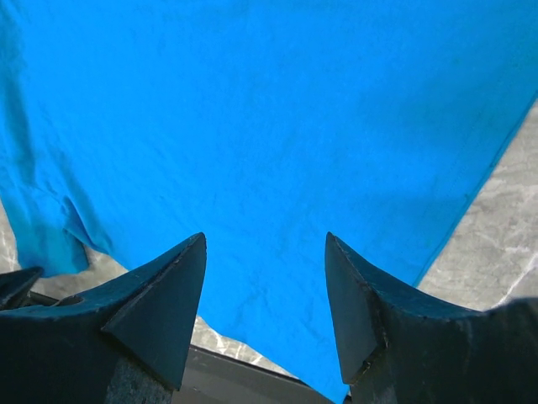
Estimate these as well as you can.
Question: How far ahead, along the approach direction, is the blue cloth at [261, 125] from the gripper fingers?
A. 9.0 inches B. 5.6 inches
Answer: B

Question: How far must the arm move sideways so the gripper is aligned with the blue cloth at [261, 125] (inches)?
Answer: 0.3 inches to the left.

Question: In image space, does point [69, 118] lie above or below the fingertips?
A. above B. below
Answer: A

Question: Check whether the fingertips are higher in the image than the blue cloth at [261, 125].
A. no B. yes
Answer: A

